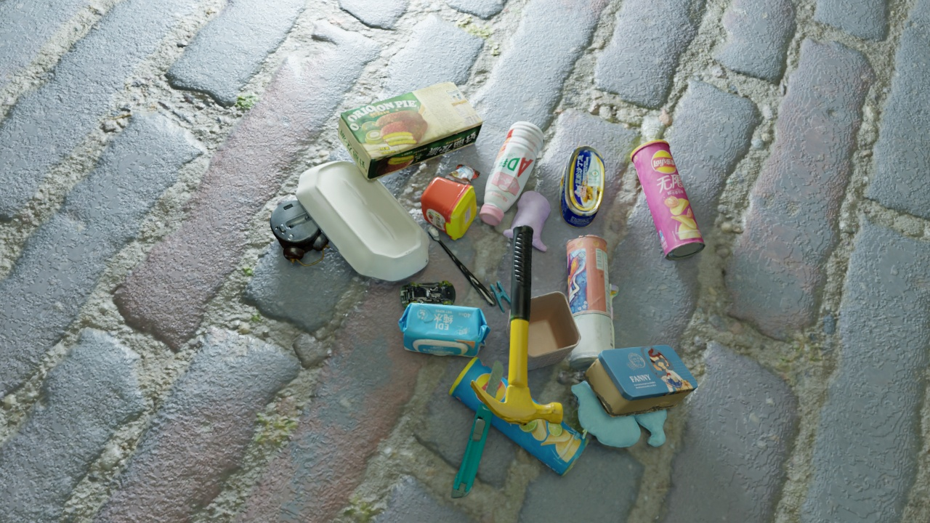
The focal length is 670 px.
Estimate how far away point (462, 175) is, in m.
1.17
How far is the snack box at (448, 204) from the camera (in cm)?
114.2
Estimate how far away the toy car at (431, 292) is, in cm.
109.6
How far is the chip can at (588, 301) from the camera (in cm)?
109.1
